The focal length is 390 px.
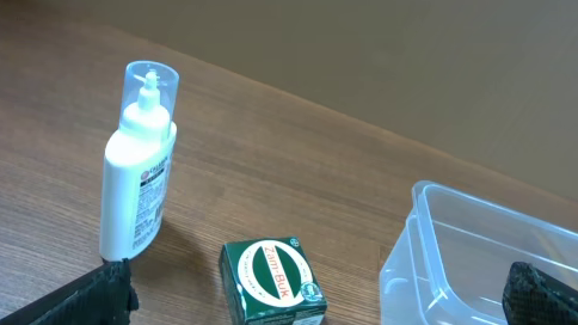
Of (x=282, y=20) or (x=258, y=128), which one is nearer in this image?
(x=258, y=128)

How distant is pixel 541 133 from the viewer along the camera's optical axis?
1.895 ft

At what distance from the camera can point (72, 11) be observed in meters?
0.62

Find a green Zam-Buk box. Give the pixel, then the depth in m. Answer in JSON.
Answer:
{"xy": [274, 288], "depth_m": 0.271}

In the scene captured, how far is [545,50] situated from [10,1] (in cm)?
77.8

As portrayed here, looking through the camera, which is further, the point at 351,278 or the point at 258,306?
the point at 351,278

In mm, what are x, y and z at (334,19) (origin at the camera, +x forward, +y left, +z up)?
(551, -67, 208)

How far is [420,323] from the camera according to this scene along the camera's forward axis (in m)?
0.23

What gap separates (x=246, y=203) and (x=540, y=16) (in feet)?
1.54

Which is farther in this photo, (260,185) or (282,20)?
(282,20)

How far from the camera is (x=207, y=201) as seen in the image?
1.191 ft

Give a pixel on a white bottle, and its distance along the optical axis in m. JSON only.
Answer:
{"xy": [139, 169], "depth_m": 0.239}

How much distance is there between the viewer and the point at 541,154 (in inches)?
23.47

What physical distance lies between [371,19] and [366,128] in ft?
0.54

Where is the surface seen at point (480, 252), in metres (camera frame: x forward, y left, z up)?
(0.326, -0.166, -0.078)

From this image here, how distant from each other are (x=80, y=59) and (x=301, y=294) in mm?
426

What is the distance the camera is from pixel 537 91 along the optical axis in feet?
1.79

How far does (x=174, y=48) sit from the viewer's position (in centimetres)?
62.1

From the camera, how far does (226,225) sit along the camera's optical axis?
346 millimetres
